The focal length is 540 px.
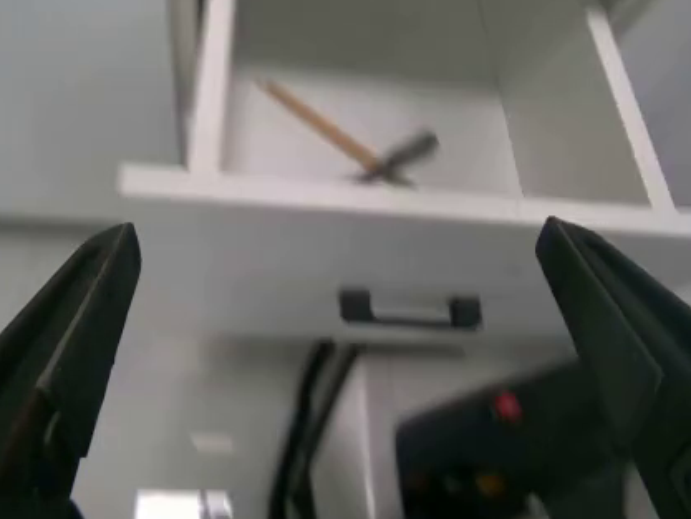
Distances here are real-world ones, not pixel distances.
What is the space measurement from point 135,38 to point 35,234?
425 millimetres

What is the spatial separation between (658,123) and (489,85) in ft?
0.617

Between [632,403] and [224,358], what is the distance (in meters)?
0.692

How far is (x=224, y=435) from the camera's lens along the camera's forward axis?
0.726m

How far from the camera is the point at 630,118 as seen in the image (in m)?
0.423

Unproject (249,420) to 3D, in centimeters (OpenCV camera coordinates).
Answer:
(-13.4, 22.1, 73.9)

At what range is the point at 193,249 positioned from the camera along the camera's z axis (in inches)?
11.73

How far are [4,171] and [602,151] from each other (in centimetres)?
61.0

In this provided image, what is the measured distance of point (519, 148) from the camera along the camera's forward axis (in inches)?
21.43

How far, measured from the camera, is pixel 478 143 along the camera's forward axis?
548 millimetres

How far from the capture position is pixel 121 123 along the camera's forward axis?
539 millimetres

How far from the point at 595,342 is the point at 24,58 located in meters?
0.509

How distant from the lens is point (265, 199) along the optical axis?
259mm

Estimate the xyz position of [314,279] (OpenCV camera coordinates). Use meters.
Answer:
(-0.021, 0.012, 0.341)

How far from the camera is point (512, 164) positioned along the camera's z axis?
548mm

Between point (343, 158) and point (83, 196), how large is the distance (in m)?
0.358

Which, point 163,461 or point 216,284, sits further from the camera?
point 163,461

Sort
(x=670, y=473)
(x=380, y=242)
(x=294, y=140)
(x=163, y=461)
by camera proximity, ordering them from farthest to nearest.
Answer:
(x=163, y=461) > (x=294, y=140) > (x=380, y=242) > (x=670, y=473)

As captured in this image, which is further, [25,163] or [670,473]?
[25,163]

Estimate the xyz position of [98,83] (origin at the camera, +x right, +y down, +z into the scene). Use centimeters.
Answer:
(-23.0, -16.4, 48.7)

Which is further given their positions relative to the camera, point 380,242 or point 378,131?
point 378,131

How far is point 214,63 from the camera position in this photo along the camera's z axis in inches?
14.82

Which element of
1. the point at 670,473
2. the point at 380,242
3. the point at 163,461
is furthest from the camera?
the point at 163,461
